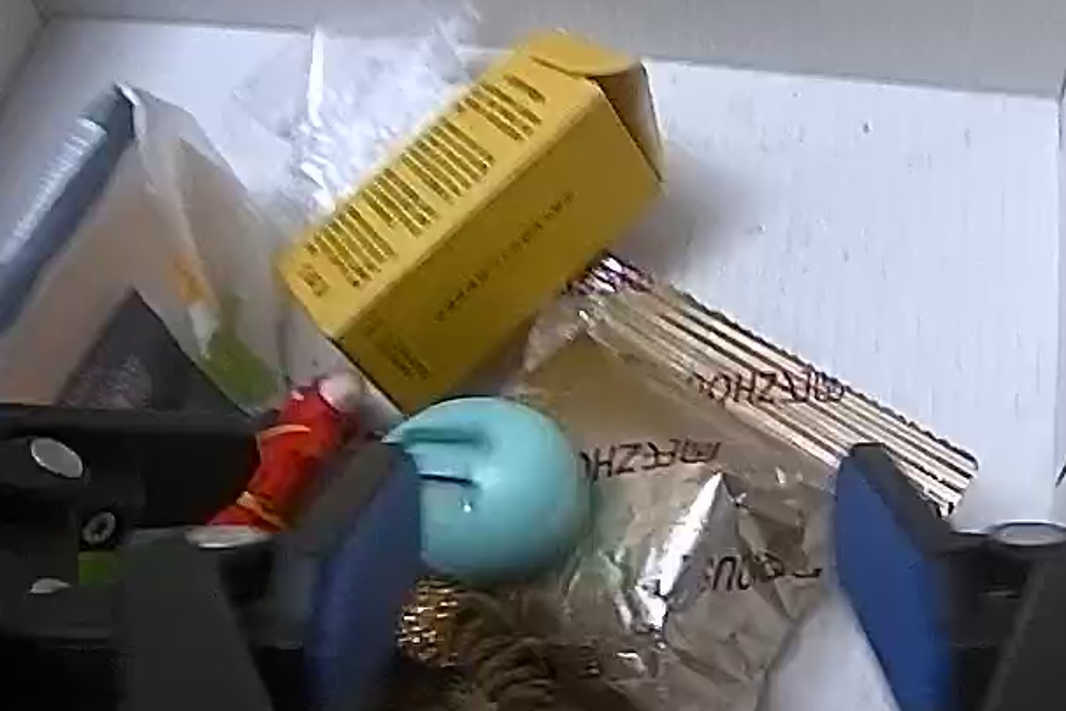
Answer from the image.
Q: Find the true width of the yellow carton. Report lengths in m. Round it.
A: 0.04 meters
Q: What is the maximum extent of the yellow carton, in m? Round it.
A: 0.08 meters
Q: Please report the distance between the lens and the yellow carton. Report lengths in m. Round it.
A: 0.25 meters
